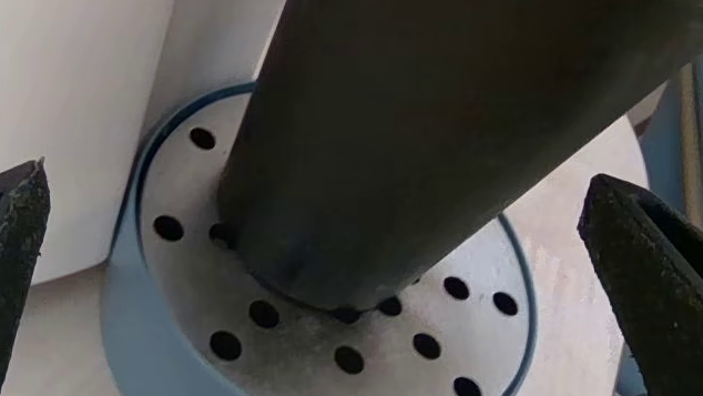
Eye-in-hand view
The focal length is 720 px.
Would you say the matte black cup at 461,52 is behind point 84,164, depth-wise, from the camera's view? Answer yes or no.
no

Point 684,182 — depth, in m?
0.842 m

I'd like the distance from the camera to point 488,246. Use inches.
8.9 in

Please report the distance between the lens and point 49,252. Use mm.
180 mm

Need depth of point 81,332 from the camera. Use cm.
20.8 cm

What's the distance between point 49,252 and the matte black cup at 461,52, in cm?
12.0 cm

